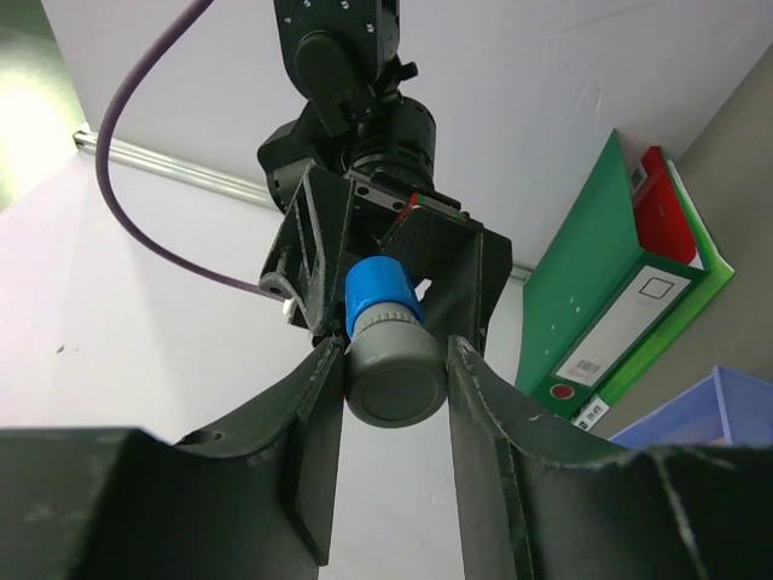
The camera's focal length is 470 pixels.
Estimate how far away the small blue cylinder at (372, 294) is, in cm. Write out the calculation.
Real size ≈ 2.5 cm
Endpoints: (345, 300), (412, 286)
Size in pixels = √((412 - 345)² + (300 - 286)²) = 68 px
Distance from the camera = focal length × real size / size in pixels = 470 × 2.5 / 68 = 17.3 cm
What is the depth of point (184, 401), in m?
0.618
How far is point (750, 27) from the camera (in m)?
0.533
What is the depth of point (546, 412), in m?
0.089
